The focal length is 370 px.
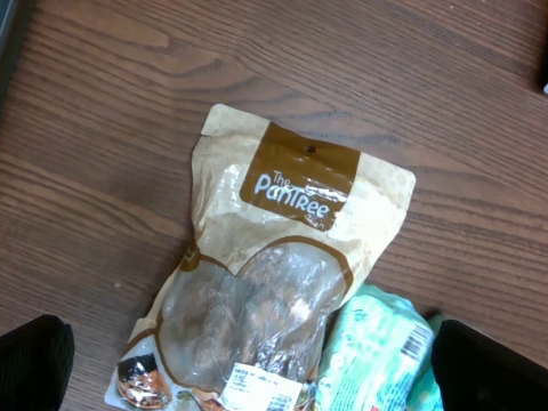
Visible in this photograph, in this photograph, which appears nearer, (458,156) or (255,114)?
(255,114)

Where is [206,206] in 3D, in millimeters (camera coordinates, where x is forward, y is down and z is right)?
(244, 0, -45)

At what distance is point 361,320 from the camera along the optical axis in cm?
27.5

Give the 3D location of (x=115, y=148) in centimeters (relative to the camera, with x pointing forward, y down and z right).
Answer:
(26.1, -4.1, -11.5)

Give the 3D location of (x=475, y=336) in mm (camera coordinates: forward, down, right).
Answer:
(85, 29, 45)

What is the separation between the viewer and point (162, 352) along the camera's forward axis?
0.799 ft

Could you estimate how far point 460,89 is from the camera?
29.8 centimetres

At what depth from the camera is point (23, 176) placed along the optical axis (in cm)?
25.2

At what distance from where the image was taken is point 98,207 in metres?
0.26

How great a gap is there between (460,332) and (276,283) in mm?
167

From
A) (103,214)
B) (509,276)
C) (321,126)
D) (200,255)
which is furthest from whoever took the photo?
(509,276)

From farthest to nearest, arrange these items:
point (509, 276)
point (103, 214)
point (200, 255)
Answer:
point (509, 276) > point (103, 214) > point (200, 255)

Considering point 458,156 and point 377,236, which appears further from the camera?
point 458,156

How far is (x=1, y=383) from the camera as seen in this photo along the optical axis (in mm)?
69

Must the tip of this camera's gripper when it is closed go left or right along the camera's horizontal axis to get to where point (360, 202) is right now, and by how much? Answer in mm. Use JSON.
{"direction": "right", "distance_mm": 67}

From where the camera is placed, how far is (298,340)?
25.6cm

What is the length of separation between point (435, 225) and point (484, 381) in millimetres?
238

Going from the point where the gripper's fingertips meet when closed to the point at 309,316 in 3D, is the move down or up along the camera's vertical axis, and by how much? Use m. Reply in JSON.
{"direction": "down", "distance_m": 0.043}

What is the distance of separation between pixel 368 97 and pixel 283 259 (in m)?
0.14

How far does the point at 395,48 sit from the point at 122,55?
203 millimetres

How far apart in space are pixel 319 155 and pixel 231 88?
0.08 meters

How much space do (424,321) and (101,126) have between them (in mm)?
279

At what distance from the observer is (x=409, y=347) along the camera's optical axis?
27.8 cm

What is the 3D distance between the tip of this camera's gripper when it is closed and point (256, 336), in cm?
16.1

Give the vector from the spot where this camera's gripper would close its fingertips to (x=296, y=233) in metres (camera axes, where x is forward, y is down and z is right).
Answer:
(0.158, -0.015, 0.022)

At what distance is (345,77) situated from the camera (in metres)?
0.28

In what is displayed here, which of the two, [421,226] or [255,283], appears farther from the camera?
[421,226]
